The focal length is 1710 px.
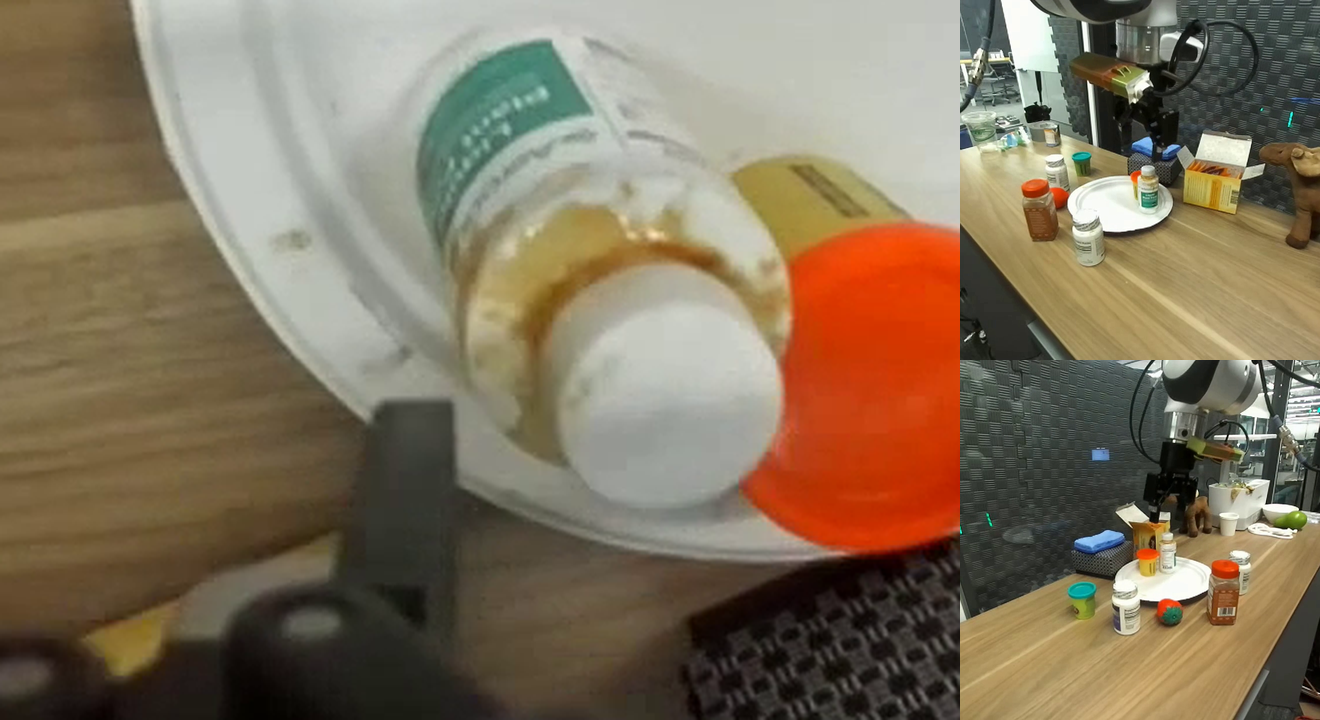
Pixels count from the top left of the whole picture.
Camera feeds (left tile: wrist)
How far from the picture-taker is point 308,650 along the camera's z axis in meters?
0.116

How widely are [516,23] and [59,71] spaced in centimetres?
7.1

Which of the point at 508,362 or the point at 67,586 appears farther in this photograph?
the point at 67,586

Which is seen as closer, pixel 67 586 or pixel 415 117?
pixel 415 117

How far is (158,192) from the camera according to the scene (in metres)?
0.275

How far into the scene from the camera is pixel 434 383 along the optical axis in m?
0.275

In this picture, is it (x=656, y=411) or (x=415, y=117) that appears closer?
(x=656, y=411)

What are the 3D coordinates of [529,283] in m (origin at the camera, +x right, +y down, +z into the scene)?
(0.006, -0.009, 0.203)

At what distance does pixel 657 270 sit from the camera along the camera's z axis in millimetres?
194

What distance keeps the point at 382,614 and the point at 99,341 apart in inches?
6.93

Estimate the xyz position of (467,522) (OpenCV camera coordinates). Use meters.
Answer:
(-0.002, 0.029, 0.313)

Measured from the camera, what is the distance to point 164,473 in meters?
0.299

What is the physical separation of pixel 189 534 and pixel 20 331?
48mm

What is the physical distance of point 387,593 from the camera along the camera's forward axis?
12.6 centimetres

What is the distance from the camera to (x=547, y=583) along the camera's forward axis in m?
0.320

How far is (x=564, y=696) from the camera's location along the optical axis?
33.3 cm

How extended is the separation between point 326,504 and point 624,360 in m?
0.126
